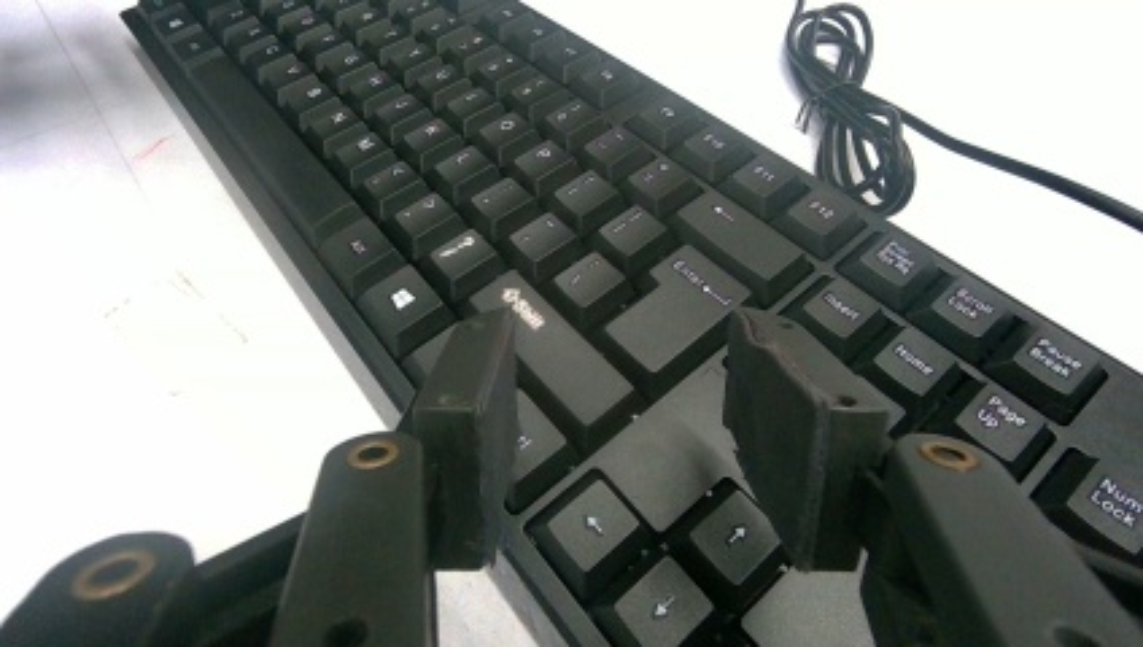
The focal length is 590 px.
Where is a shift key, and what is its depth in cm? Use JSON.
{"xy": [578, 386], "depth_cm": 12.9}
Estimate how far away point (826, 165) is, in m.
0.193
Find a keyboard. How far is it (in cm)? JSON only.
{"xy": [478, 173], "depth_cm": 16.9}
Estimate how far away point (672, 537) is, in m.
0.114
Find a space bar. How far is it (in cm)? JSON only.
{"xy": [316, 203], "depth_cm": 16.9}
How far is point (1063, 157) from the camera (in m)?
0.197
